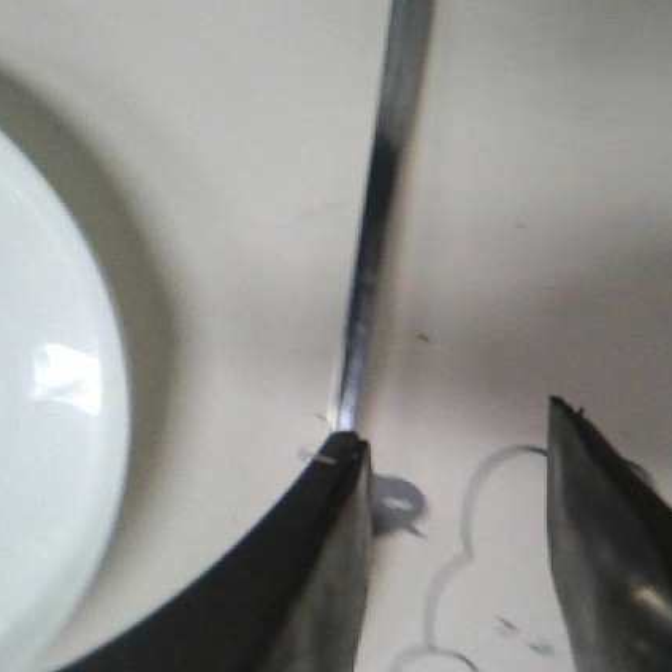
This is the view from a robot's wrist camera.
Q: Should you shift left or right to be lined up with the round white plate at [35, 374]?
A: Going by the photo, left.
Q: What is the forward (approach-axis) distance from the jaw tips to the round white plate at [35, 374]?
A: About 2.8 inches.
